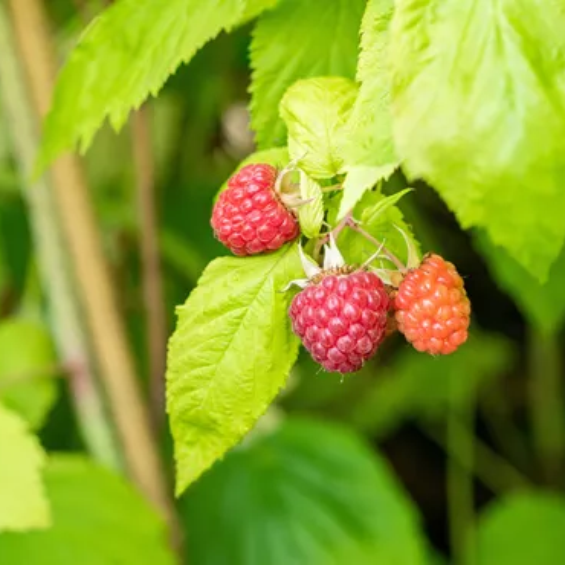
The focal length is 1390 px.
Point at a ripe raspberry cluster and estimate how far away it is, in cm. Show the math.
Location: (345, 289)
Edge pixels: (217, 203), (452, 350)
Apparent size = sqrt((452 - 217)^2 + (350 - 203)^2) = 277 px
Actual size ≈ 5.3 cm
Depth = focal length * actual size / apparent size = 1390 * 5.3 / 277 = 26.6 cm
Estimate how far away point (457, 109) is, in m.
0.23
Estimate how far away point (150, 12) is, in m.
0.29
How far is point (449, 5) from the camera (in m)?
0.24
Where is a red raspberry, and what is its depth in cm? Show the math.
Location: (341, 318)
Edge pixels: (321, 365), (364, 271)
Apparent size = sqrt((364 - 321)^2 + (365 - 271)^2) = 103 px
Actual size ≈ 2.0 cm
Depth = focal length * actual size / apparent size = 1390 * 2.0 / 103 = 27.0 cm
